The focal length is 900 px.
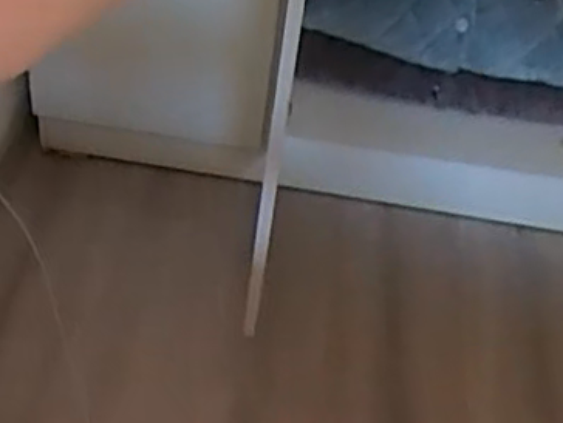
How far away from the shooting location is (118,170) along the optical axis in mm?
1459

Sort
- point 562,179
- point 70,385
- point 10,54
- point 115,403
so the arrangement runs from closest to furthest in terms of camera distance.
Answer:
1. point 10,54
2. point 70,385
3. point 115,403
4. point 562,179

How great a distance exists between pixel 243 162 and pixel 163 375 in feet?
1.208

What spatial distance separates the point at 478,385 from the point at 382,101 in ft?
1.549

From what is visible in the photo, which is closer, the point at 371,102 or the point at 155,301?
the point at 155,301

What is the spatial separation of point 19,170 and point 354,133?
1.865 ft

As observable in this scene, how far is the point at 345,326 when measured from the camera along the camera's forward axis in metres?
1.398

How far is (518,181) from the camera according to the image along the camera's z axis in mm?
1442

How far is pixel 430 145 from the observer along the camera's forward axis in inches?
60.92

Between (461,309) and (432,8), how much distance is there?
456 mm

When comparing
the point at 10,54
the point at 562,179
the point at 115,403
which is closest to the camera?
the point at 10,54

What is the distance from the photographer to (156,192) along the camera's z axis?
143.5 cm

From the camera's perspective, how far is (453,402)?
1339 millimetres

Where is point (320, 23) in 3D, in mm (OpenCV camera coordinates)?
(60, -288, 1385)

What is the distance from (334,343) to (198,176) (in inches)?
13.47

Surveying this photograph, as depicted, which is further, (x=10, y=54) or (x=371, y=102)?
(x=371, y=102)

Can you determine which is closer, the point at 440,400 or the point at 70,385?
the point at 70,385

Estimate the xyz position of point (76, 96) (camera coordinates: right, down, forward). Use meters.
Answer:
(-0.316, -0.177, 1.361)

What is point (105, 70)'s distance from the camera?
129.3 centimetres

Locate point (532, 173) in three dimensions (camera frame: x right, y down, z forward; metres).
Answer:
(0.379, -0.060, 1.442)

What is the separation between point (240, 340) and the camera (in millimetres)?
1373

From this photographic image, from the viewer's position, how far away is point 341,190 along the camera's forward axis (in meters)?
1.477

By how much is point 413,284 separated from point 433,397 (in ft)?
0.585
